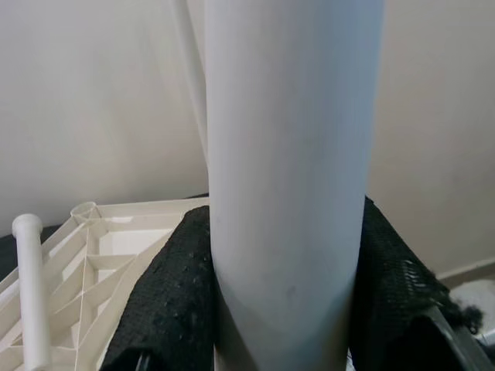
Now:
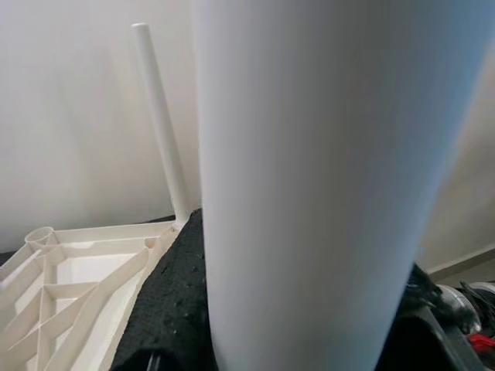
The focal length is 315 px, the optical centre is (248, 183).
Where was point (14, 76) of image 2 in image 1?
[55, 51]
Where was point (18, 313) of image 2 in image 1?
[64, 280]
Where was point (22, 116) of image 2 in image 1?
[64, 92]
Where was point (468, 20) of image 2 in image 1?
out of view
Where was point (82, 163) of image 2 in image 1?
[121, 139]
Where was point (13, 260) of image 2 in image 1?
[60, 231]
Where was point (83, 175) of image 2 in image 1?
[122, 150]
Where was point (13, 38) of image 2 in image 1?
[53, 13]
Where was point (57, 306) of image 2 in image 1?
[99, 276]
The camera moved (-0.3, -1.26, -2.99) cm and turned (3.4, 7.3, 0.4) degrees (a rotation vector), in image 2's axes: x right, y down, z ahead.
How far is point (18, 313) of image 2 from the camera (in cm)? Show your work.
Same point in image 1: (64, 280)
Lens distortion: small
Without the rotation = (64, 280) rotated by (-3.4, -7.3, -0.4) degrees = (1, 312)
Disparity in x = 1 - 18 = -17 px
Pixels from centre = 1 - 248 = -247 px
Depth = (focal length * move right - pixels from centre * move ahead) / disparity = (315 * (-0.3) - (-247) * (-2.99)) / (-17) = (-94.5 - 738.53) / (-17) = -833.03 / (-17) = 49.0 cm
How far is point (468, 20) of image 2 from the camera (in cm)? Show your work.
Same point in image 1: out of view, so can't triangulate
Estimated depth ~ 4.5 cm
